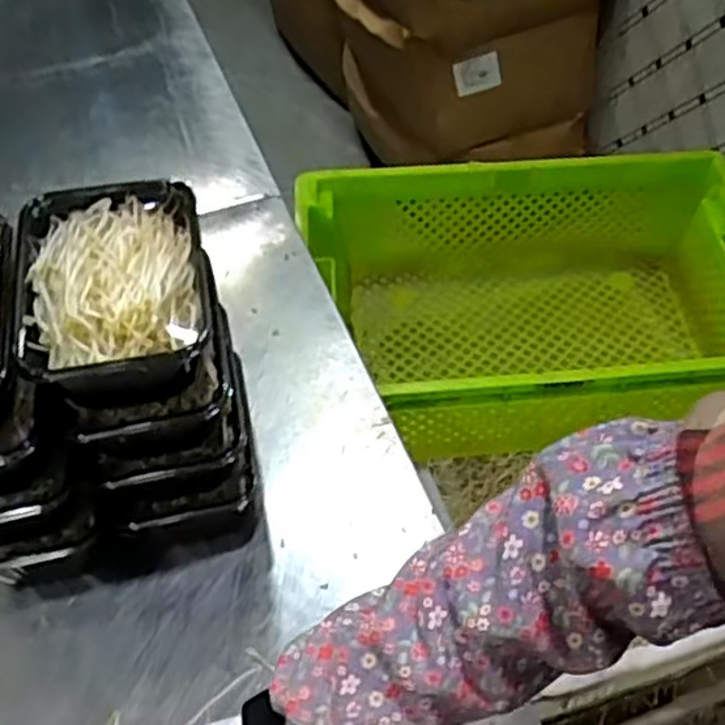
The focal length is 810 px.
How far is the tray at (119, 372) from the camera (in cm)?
57.8
